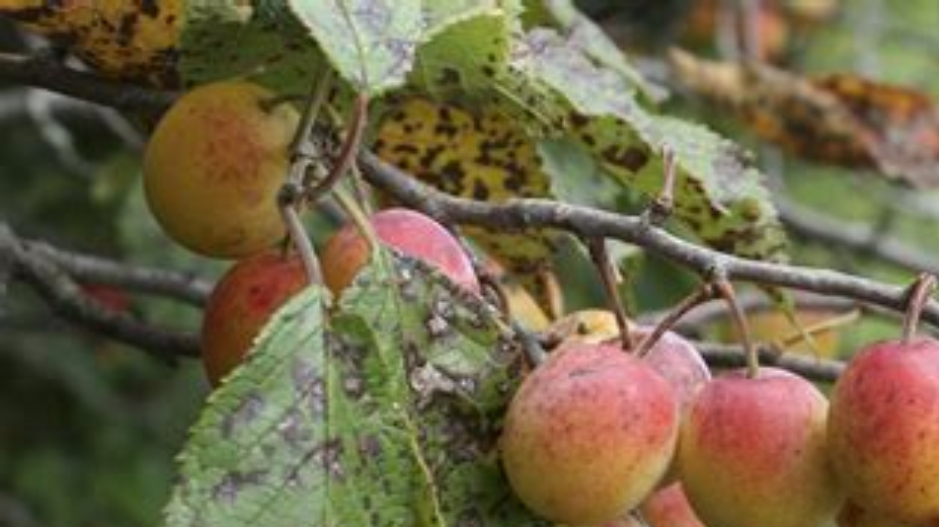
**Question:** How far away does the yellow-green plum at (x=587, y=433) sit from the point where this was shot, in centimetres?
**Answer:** 40.3 centimetres.

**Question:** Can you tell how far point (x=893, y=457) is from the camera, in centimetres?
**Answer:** 40.9 centimetres.

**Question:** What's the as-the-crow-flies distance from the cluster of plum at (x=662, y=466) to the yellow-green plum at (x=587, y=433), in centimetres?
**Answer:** 1.7 centimetres.

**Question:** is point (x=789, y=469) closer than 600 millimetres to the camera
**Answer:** Yes.

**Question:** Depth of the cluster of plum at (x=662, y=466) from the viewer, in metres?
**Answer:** 0.417 metres.

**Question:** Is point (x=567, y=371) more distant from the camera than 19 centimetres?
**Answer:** Yes.

